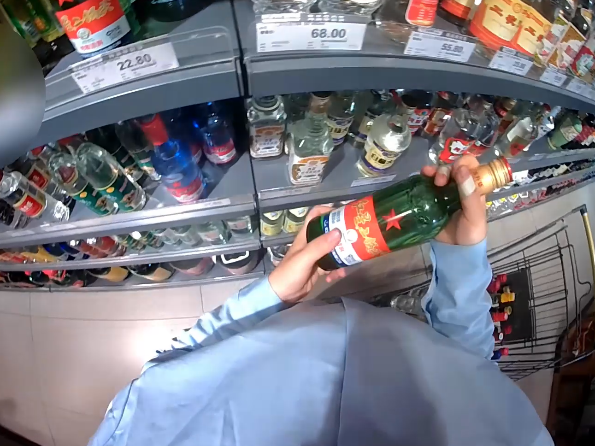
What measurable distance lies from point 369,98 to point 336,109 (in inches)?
2.94

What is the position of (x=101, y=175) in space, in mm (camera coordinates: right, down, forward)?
(-374, -87, 445)

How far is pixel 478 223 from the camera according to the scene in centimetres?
24.6

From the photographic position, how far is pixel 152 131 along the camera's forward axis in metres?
0.330

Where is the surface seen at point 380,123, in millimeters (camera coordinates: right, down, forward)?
(151, -172, 467)

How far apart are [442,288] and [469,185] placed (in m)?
0.138

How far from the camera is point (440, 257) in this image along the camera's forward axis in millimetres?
297

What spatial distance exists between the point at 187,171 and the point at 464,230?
1.314ft

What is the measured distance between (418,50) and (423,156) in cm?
41.9

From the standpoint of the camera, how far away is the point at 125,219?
21.22 inches

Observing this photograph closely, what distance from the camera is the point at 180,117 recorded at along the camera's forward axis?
42.8cm

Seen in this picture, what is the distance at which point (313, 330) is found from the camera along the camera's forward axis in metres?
0.253

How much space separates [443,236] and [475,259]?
0.047 metres

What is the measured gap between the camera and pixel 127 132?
0.395 meters

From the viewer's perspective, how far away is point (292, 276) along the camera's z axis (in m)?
0.326

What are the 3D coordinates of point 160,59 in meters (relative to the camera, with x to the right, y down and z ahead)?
(-0.117, -0.144, 0.198)

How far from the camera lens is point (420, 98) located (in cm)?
49.7

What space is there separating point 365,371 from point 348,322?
5.6 centimetres
